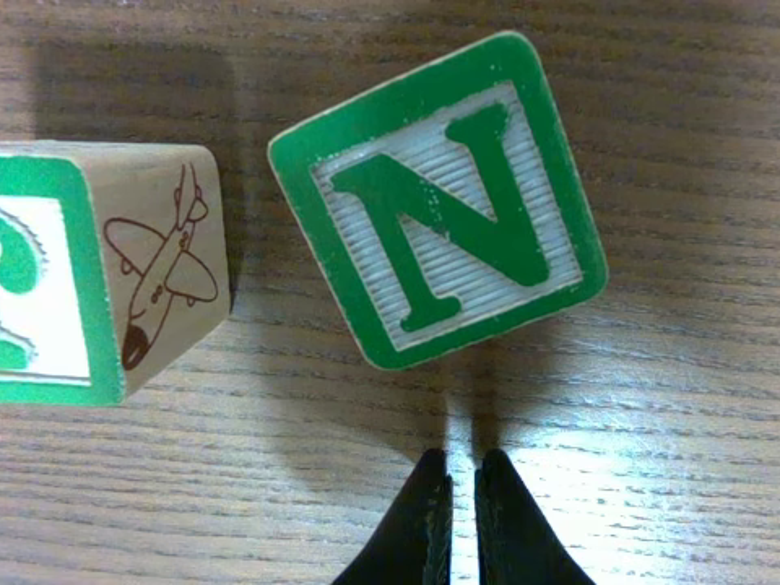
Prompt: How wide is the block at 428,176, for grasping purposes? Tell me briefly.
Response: Measured across, the block at 428,176 comes to 30 millimetres.

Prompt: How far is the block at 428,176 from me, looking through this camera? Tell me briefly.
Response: The block at 428,176 lies at roughly 56 millimetres from the camera.

